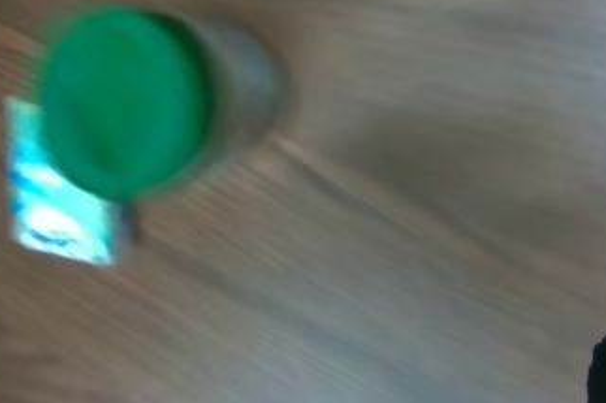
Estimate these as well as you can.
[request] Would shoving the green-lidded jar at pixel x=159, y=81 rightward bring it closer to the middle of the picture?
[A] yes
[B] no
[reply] A
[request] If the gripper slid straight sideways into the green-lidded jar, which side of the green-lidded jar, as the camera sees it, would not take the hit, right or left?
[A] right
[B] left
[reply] B
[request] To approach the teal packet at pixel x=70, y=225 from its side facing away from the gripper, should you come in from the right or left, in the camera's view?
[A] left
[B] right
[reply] A
